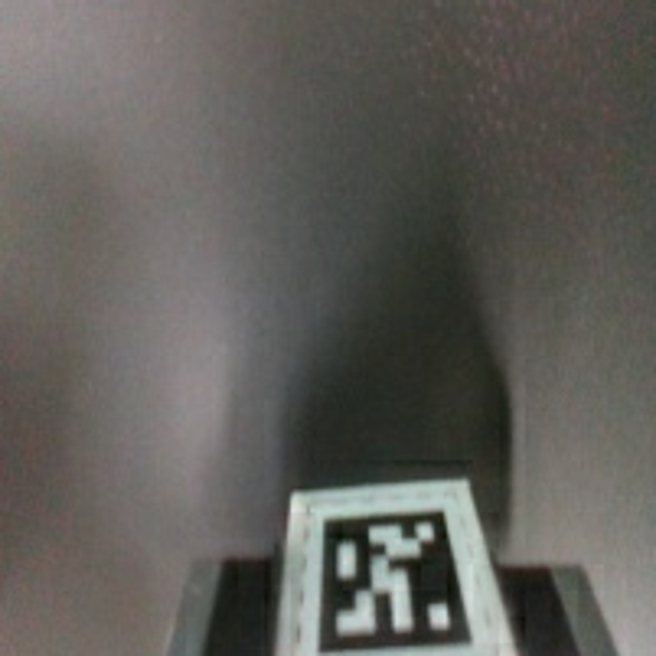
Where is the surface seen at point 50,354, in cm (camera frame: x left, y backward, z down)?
(4.6, -8.8, 0.2)

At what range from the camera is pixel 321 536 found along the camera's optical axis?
0.077m

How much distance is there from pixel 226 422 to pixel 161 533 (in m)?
0.017

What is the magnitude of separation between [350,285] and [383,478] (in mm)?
20

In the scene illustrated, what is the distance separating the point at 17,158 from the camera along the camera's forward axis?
0.272 ft

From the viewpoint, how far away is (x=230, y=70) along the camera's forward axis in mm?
80

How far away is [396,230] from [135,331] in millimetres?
44

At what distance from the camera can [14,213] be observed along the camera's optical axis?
8.4 centimetres

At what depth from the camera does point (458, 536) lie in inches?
2.94

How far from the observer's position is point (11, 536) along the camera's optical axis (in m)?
0.094

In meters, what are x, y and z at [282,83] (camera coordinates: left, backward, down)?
(0.007, -0.080, -0.021)

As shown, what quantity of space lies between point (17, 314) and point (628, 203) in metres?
0.099

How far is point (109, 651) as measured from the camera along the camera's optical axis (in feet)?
0.318

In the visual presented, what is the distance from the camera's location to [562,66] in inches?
3.05

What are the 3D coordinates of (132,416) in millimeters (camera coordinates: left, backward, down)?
(33, -89, 8)

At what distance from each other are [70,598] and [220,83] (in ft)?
0.194

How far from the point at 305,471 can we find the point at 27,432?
0.047 m

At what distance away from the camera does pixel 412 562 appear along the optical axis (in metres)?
0.072
